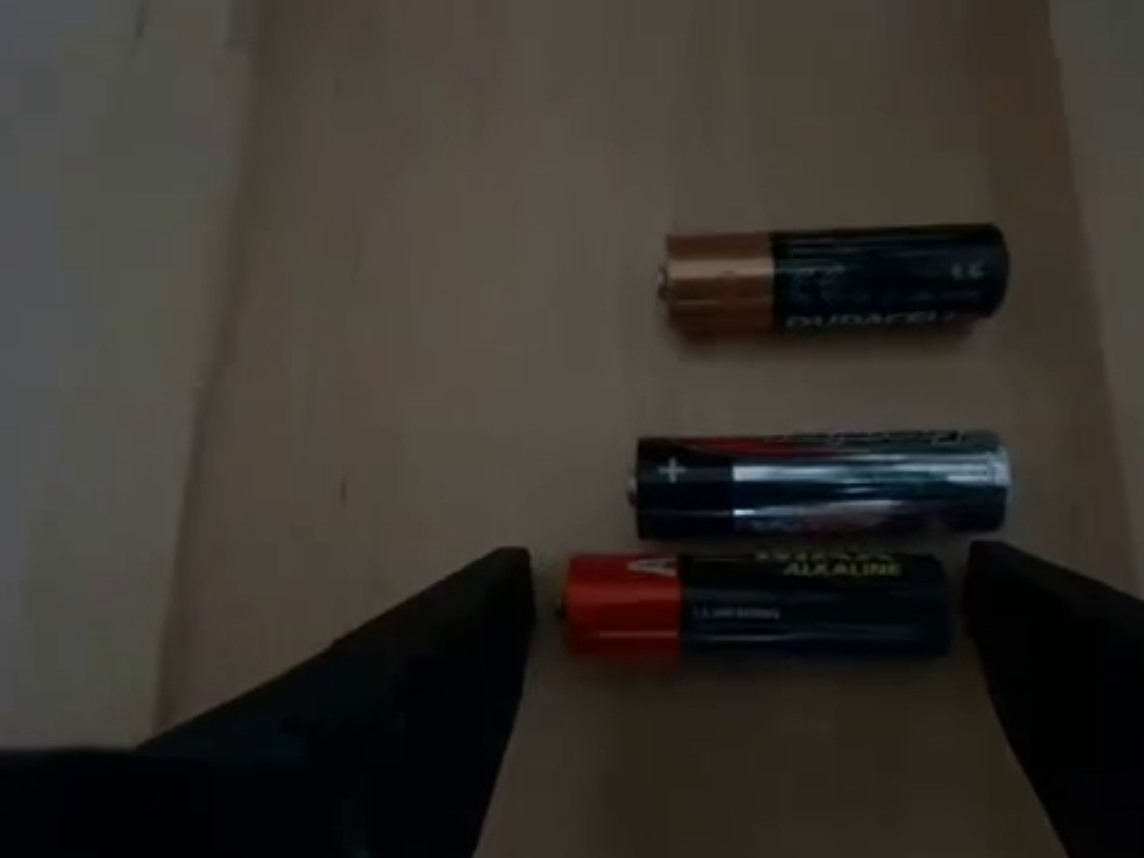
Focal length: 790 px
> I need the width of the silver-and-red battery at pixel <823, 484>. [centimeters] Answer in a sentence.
Width-wise, the silver-and-red battery at pixel <823, 484> comes in at 1.4 cm.
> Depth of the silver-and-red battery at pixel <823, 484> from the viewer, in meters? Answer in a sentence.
The silver-and-red battery at pixel <823, 484> appears at a camera distance of 0.101 m.
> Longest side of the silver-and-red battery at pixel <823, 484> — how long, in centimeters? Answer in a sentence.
From one end to the other, the silver-and-red battery at pixel <823, 484> is roughly 4.9 cm.
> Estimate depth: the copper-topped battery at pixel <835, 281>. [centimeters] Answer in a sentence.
The copper-topped battery at pixel <835, 281> lies at roughly 10.8 cm from the camera.
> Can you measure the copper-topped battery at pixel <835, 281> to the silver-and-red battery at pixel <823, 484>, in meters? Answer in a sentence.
As the crow flies, the copper-topped battery at pixel <835, 281> to the silver-and-red battery at pixel <823, 484> is 0.029 m.
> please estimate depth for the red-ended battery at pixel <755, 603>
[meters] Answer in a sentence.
The distance between the lens and the red-ended battery at pixel <755, 603> is 0.100 m.
